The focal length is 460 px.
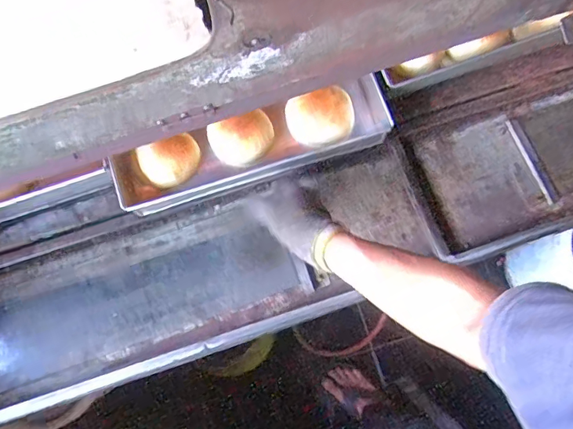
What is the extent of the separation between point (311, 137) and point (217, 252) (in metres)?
0.233

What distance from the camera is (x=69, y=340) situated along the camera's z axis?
702mm

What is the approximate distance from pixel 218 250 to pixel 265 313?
0.124 m

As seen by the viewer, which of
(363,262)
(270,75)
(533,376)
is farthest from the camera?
(363,262)

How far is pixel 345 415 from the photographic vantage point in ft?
4.079

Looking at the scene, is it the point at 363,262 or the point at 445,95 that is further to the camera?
the point at 445,95

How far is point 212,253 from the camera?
71.9 cm

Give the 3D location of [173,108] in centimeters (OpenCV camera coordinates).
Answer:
(-10.6, -10.0, 43.0)

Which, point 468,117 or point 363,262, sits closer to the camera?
point 363,262

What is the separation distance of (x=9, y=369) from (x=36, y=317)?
0.263 feet

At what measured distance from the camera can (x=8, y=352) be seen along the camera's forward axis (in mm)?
691

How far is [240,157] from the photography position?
70.8 centimetres

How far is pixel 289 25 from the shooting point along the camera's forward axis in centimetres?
35.7

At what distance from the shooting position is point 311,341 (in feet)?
4.272

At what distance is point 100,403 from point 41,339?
1.808ft

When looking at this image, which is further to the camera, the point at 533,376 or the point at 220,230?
the point at 220,230

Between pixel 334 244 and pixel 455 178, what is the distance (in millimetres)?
324

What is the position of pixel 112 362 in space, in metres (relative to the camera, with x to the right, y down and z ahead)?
(-0.265, 0.225, 0.694)

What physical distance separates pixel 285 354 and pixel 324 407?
17.6 centimetres

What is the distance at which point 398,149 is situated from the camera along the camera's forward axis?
0.728 meters

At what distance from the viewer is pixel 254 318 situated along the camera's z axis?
0.701 m

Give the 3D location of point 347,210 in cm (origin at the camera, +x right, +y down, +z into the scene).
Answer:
(9.8, -0.6, 73.2)

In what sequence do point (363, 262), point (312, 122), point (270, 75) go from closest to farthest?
point (270, 75), point (363, 262), point (312, 122)
